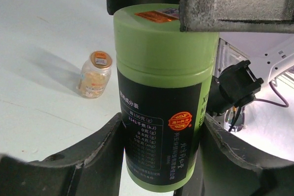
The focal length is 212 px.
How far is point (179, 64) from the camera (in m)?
0.09
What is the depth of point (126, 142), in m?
0.12
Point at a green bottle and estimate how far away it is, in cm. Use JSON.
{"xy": [163, 86], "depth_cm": 9.0}
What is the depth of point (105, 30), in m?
0.52
